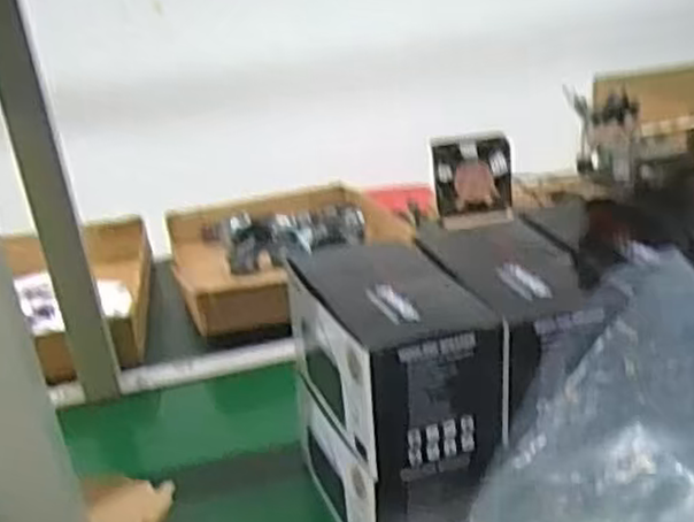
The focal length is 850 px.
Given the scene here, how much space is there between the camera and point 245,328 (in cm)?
104.3

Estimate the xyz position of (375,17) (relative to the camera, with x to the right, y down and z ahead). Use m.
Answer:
(0.065, -0.532, 1.960)

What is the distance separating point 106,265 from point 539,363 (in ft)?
3.06

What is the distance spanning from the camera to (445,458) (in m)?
0.60

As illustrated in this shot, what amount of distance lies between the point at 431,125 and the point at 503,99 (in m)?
0.18

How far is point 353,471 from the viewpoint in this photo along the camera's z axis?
0.63 meters

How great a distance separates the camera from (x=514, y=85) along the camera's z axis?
2053 mm

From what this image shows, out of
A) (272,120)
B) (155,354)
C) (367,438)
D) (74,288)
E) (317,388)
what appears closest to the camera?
(367,438)

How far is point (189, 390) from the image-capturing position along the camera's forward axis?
104.8cm

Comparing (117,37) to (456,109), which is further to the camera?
(456,109)

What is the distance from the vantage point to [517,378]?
0.60 m

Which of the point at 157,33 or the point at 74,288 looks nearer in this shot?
the point at 74,288

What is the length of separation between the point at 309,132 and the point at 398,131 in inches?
9.05

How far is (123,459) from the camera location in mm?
1027

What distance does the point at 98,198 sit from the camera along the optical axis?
5.022ft

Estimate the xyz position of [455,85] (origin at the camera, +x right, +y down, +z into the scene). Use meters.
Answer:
(0.254, -0.402, 2.027)

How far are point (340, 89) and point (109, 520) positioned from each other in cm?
144.6

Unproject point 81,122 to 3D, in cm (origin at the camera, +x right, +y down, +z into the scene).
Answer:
(-44.7, -22.8, 149.4)

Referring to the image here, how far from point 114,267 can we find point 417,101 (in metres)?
0.93

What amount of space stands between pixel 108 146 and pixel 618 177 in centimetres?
87.9

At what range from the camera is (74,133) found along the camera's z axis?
1.47m

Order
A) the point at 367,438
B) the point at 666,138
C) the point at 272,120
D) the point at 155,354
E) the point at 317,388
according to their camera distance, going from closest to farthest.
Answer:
the point at 367,438 < the point at 317,388 < the point at 155,354 < the point at 666,138 < the point at 272,120
